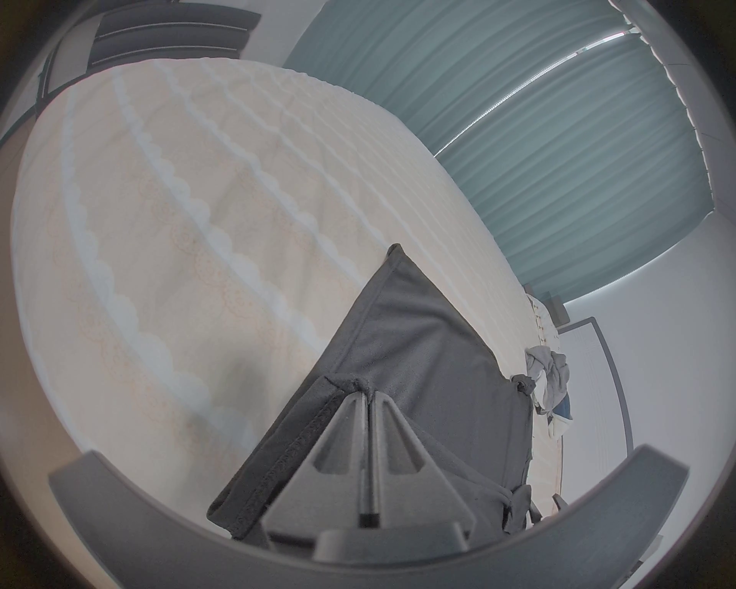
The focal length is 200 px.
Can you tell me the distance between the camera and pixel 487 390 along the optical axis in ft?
0.849

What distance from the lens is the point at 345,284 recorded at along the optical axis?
0.575 feet

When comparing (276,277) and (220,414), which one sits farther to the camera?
(276,277)

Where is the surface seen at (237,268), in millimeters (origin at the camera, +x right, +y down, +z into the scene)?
(-87, -18, 118)

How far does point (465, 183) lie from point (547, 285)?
118.4 centimetres

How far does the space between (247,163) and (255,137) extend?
0.059 meters

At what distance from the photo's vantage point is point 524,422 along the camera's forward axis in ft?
1.075

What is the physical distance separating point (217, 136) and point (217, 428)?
0.815 feet

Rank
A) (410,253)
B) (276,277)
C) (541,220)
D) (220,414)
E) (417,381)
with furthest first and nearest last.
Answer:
(541,220) > (410,253) > (417,381) > (276,277) > (220,414)

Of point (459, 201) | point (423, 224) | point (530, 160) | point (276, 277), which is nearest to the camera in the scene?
point (276, 277)

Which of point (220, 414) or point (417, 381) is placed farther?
point (417, 381)

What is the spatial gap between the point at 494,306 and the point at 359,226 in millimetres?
423

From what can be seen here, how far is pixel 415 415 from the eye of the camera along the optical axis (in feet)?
0.515

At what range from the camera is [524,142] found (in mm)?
892

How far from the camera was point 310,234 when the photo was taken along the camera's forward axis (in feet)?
0.556

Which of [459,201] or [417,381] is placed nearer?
[417,381]

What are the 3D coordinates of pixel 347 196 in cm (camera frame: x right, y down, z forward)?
(-2.5, -12.1, 22.8)

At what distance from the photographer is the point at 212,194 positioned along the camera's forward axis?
11.9 cm

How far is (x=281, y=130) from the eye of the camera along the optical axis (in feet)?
0.661

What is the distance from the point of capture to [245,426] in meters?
0.087

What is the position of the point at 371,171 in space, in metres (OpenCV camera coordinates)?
(0.007, -0.210, 0.306)

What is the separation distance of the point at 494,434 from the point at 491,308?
29.3 centimetres

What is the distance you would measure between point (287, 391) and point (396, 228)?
242mm
